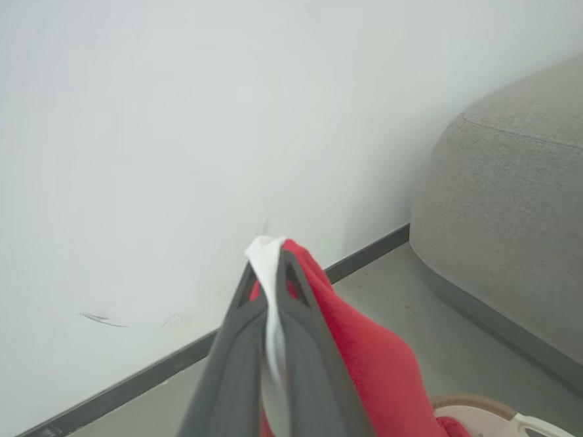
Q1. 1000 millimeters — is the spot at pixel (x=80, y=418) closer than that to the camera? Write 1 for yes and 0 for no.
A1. 1

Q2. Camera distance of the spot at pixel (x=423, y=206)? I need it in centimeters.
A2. 44.3 centimeters

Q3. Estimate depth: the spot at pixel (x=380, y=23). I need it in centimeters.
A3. 41.3 centimeters

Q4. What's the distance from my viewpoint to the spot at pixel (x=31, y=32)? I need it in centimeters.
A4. 24.6 centimeters

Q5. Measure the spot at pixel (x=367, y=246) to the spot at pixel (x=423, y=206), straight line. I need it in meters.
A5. 0.190 meters

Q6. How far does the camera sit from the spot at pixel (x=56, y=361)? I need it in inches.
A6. 14.8 inches

